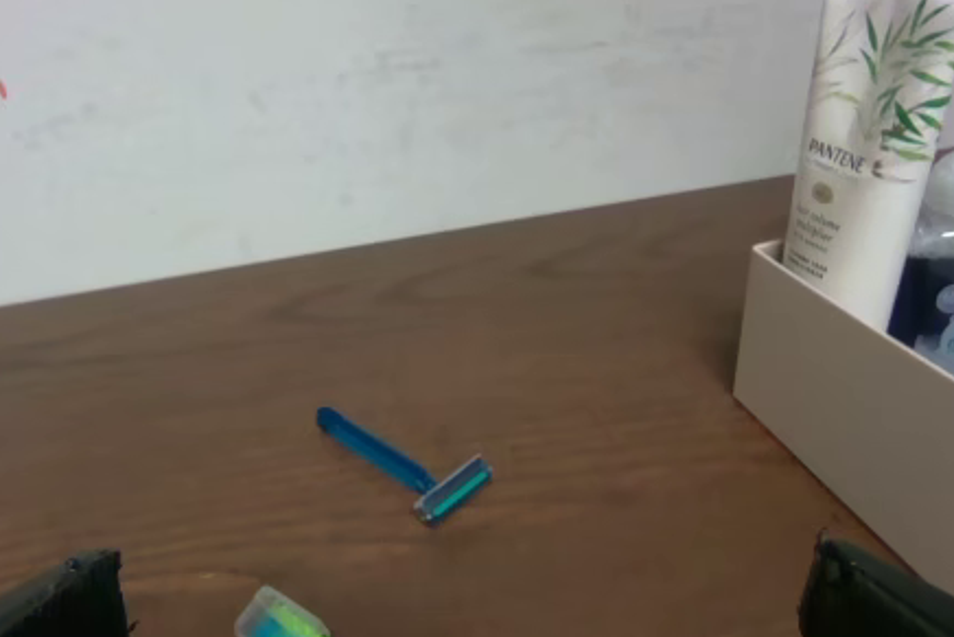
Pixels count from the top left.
Input: Looking at this photo, which direction (right or left) should the gripper shift to avoid the white shampoo tube located at (898, 14)?
Output: Left.
Input: To place the blue razor located at (447, 493) at the white shampoo tube located at (898, 14), which direction across the image would it travel, left or right?
Output: Right.
Input: Moving the white shampoo tube located at (898, 14) toward the blue razor located at (447, 493): up or down, as seen in the picture?
Output: Down.
